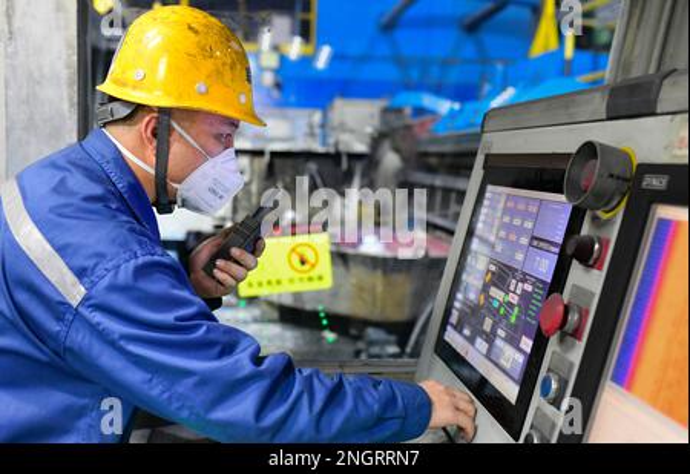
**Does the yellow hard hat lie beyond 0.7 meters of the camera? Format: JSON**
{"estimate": true}

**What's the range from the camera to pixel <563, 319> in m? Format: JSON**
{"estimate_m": 1.144}

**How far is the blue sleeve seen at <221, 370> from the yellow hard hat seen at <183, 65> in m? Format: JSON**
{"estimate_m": 0.537}

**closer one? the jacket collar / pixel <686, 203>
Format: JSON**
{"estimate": "pixel <686, 203>"}

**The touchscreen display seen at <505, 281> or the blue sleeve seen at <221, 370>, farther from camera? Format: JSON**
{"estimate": "touchscreen display"}

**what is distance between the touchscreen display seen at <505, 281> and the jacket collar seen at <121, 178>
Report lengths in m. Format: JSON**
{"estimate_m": 0.649}

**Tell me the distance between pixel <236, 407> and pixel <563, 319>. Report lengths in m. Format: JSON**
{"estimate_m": 0.471}

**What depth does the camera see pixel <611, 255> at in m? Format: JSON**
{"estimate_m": 1.106}

